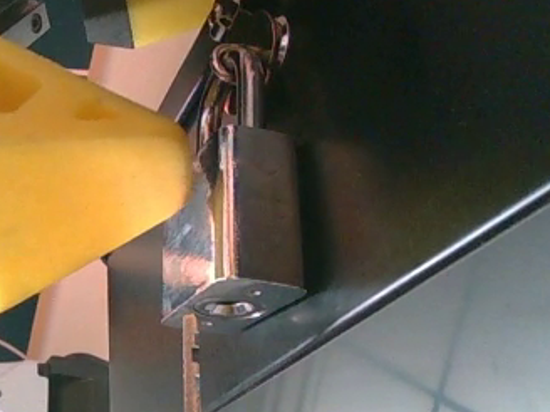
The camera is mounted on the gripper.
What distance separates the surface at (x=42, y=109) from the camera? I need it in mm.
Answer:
91
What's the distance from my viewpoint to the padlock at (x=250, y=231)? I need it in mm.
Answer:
104
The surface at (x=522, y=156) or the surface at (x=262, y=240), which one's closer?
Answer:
surface at (x=522, y=156)
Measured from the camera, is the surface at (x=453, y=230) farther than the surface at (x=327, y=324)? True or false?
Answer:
False.
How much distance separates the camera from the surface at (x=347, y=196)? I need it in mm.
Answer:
99
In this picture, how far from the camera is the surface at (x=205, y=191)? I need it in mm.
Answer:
112
